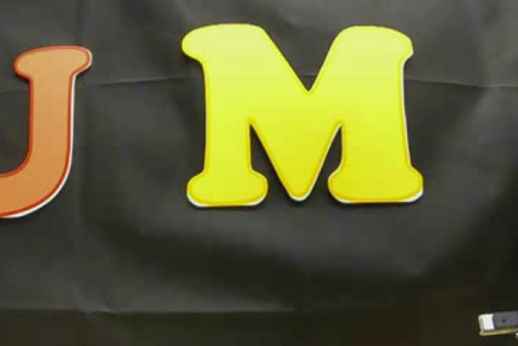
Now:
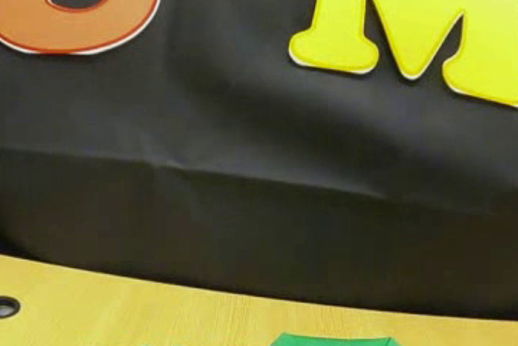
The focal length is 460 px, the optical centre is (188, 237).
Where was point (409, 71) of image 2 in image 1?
[297, 193]
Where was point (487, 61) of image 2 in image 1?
[369, 166]
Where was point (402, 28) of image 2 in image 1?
[285, 153]
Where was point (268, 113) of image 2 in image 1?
[176, 252]
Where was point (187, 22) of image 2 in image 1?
[97, 178]
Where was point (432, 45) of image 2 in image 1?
[315, 163]
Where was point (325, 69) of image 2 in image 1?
[222, 207]
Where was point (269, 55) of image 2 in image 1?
[171, 201]
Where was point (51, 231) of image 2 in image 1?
out of view
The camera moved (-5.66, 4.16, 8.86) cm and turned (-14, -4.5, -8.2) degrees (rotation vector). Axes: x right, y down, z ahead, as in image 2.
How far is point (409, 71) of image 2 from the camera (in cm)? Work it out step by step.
Match in image 1: (297, 193)
Lens distortion: too large to triangulate
Estimated depth ≈ 48.3 cm
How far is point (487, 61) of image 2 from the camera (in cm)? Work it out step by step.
Match in image 1: (369, 166)
Lens distortion: too large to triangulate
Estimated depth ≈ 45.2 cm
